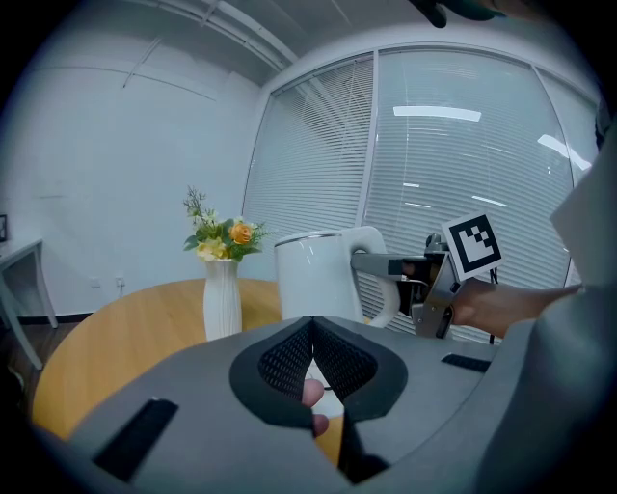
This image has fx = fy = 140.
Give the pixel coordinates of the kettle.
(313, 275)

